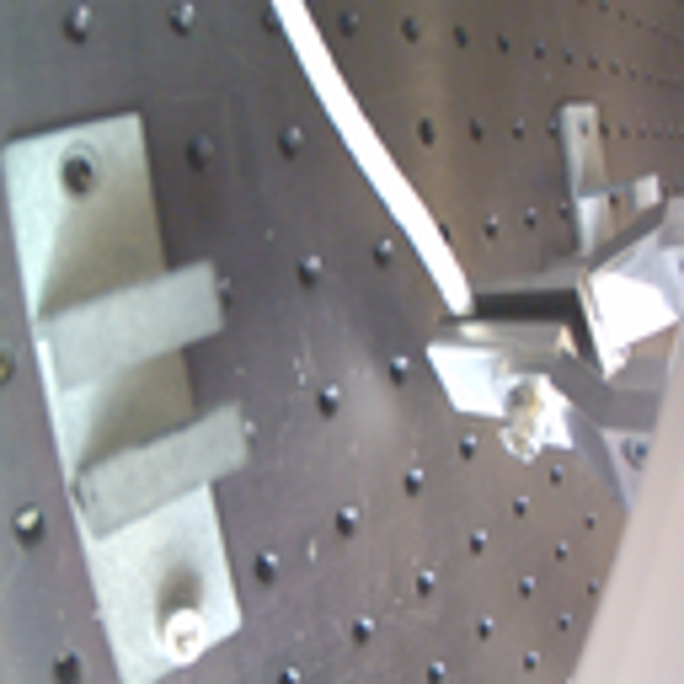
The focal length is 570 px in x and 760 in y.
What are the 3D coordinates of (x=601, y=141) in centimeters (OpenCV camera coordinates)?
(12.1, -7.1, 23.8)

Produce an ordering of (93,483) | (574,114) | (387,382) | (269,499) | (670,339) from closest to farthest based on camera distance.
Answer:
(93,483) < (269,499) < (387,382) < (574,114) < (670,339)

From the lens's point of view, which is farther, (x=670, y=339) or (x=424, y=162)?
(x=670, y=339)

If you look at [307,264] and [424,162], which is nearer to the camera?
[307,264]

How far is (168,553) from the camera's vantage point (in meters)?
0.116

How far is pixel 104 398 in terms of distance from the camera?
10.8cm

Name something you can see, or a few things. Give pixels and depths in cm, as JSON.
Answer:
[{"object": "grey clip fixture", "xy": [130, 333], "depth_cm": 9.0}]

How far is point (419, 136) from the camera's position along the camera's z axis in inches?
6.54

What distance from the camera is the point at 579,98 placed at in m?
0.227

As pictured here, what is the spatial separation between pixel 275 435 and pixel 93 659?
57mm

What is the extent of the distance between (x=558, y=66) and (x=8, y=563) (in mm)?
232

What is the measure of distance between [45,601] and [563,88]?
0.751ft

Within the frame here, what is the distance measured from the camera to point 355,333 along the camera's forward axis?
0.492 ft

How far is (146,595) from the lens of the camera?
0.113 meters

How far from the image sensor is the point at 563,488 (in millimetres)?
212

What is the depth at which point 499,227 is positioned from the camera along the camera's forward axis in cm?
18.8

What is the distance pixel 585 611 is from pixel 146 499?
0.206 metres

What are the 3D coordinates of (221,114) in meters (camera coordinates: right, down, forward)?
(-0.027, -0.041, 0.127)
